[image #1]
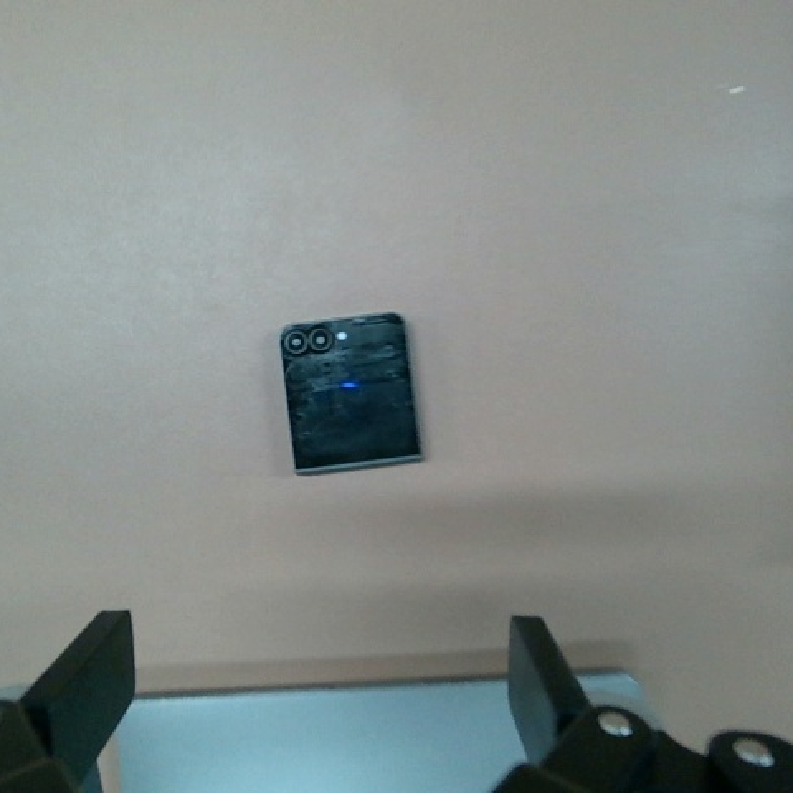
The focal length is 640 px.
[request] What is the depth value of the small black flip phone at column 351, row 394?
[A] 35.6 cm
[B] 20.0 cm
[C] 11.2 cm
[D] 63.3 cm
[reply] A
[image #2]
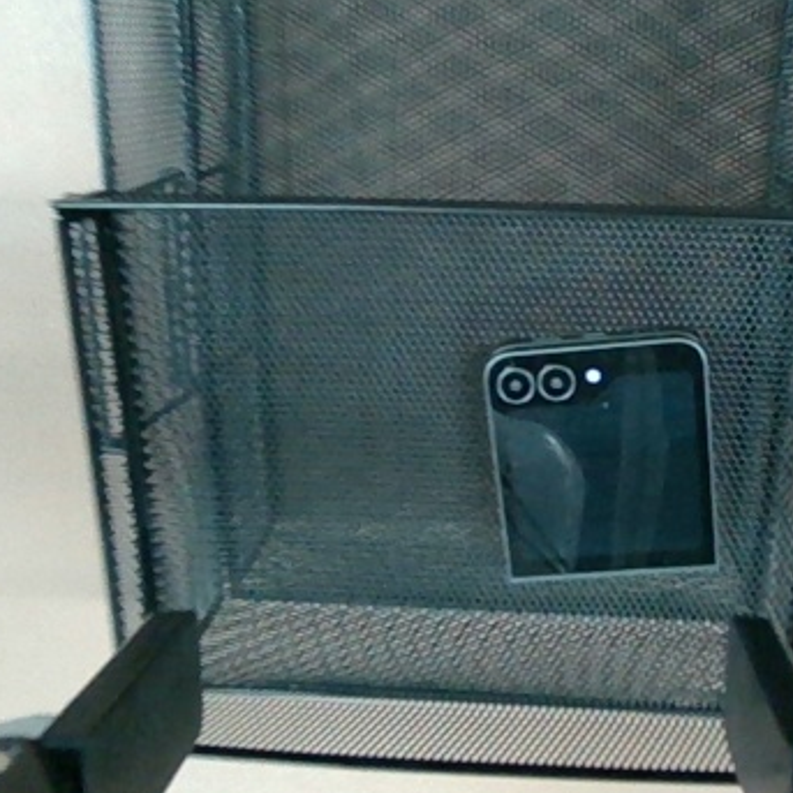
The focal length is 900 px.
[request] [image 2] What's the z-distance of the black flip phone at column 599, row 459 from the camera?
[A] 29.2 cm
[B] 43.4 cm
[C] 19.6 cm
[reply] A
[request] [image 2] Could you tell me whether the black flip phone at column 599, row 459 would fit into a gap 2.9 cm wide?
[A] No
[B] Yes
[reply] A
